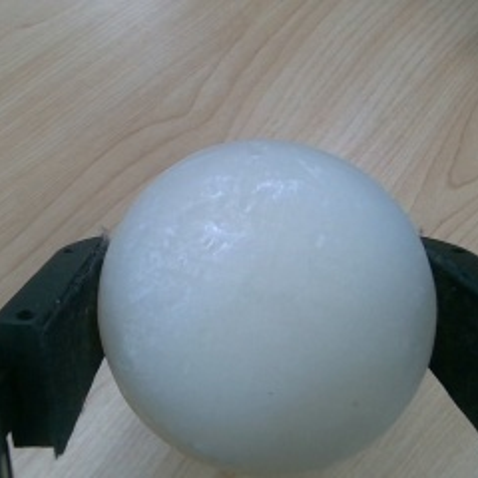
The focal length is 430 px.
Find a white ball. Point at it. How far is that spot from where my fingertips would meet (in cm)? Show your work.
Where the fingertips would meet: at (248, 267), depth ≈ 11.4 cm
White ball: at (267, 309), depth ≈ 7.0 cm
Forward = object depth - fingertip depth = 7.0 - 11.4 = -4.4 cm
Right of the fingertips ≈ 0.0 cm
Down from the fingertips ≈ 0.4 cm
Total distance = √(forward² + right² + down²) = √((-4.4)² + 0.0² + 0.4²) = 4.4 cm
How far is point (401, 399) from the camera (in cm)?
7.5
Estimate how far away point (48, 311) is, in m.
0.069
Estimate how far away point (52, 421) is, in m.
0.070
